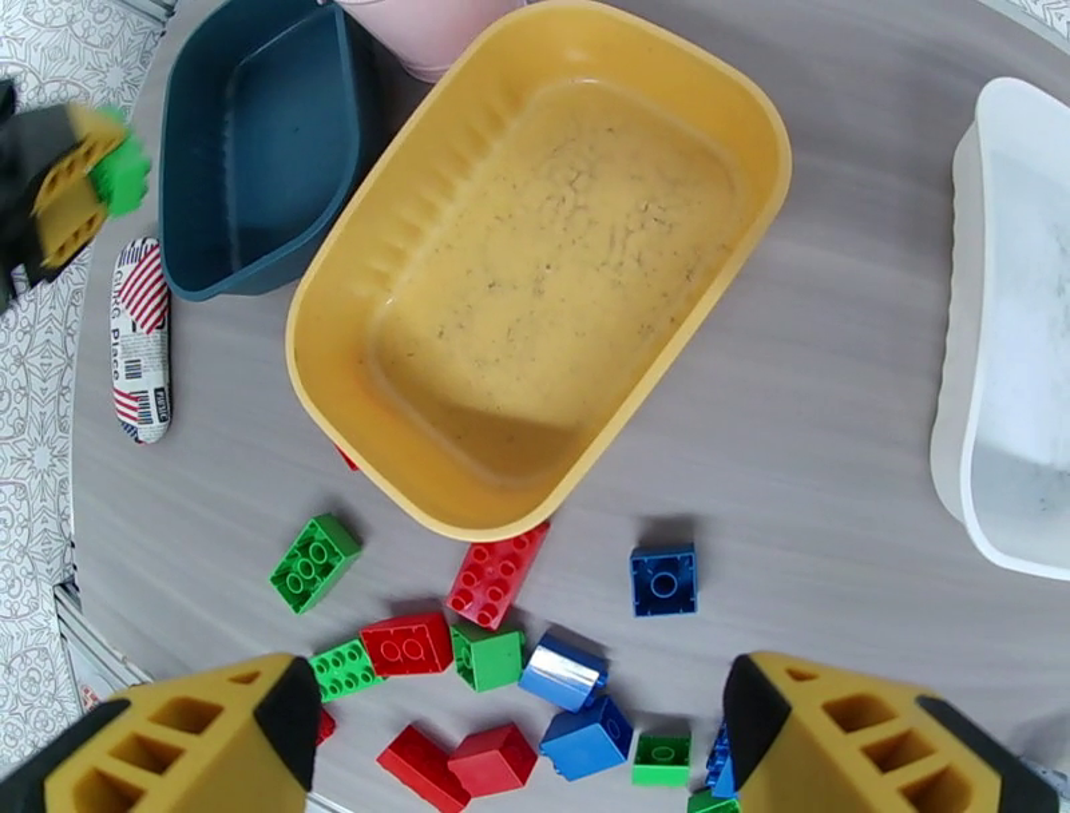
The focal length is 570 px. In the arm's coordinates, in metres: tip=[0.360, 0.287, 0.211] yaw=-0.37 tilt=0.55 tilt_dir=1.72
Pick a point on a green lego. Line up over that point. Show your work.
Green lego: at (325, 548)
Where the gripper would land: (649, 508)
Error right in the picture ≈ -0.182 m
Error up in the picture ≈ -0.031 m
Picture right, in the arm's axes = (cos(yaw), sin(yaw)) = (cos(-0.37), sin(-0.37)) = (0.932, -0.362)
Picture up, in the arm's axes = (-sin(yaw), cos(yaw)) = (0.362, 0.932)
Move = error right × picture right + error up × picture up = -0.182 × (0.932, -0.362) + (-0.031) × (0.362, 0.932) = (-0.181, 0.037) m
New position = tip + move = (0.360, 0.287) + (-0.181, 0.037) = (0.179, 0.324) m
Distance to move = √((-0.181)² + 0.037²) = 0.185 m
Lined up to begin with (within 0.02 m)? 0.185 ≥ 0.02, so no
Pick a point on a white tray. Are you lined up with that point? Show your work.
White tray: at (1001, 429)
Where the gripper would land: (649, 508)
Error right in the picture ≈ 0.205 m
Error up in the picture ≈ 0.039 m
Picture right, in the arm's axes = (cos(yaw), sin(yaw)) = (cos(-0.37), sin(-0.37)) = (0.932, -0.362)
Picture up, in the arm's axes = (-sin(yaw), cos(yaw)) = (0.362, 0.932)
Move = error right × picture right + error up × picture up = 0.205 × (0.932, -0.362) + 0.039 × (0.362, 0.932) = (0.205, -0.038) m
New position = tip + move = (0.360, 0.287) + (0.205, -0.038) = (0.565, 0.249) m
Distance to move = √(0.205² + (-0.038)²) = 0.208 m
Lined up (within 0.02 m)? 0.208 ≥ 0.02, so no
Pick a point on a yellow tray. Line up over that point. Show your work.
Yellow tray: at (555, 221)
Where the gripper would land: (649, 508)
Error right in the picture ≈ -0.046 m
Error up in the picture ≈ 0.148 m
Picture right, in the arm's axes = (cos(yaw), sin(yaw)) = (cos(-0.37), sin(-0.37)) = (0.932, -0.362)
Picture up, in the arm's axes = (-sin(yaw), cos(yaw)) = (0.362, 0.932)
Move = error right × picture right + error up × picture up = -0.046 × (0.932, -0.362) + 0.148 × (0.362, 0.932) = (0.011, 0.155) m
New position = tip + move = (0.360, 0.287) + (0.011, 0.155) = (0.371, 0.442) m
Distance to move = √(0.011² + 0.155²) = 0.155 m
Lined up to begin with (within 0.02 m)? 0.155 ≥ 0.02, so no
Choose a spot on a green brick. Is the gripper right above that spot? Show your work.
Green brick: at (488, 658)
Where the gripper would land: (649, 508)
Error right in the picture ≈ -0.079 m
Error up in the picture ≈ -0.081 m
Picture right, in the arm's axes = (cos(yaw), sin(yaw)) = (cos(-0.37), sin(-0.37)) = (0.932, -0.362)
Picture up, in the arm's axes = (-sin(yaw), cos(yaw)) = (0.362, 0.932)
Move = error right × picture right + error up × picture up = -0.079 × (0.932, -0.362) + (-0.081) × (0.362, 0.932) = (-0.103, -0.047) m
New position = tip + move = (0.360, 0.287) + (-0.103, -0.047) = (0.257, 0.240) m
Distance to move = √((-0.103)² + (-0.047)²) = 0.113 m
Lined up (within 0.02 m)? 0.113 ≥ 0.02, so no
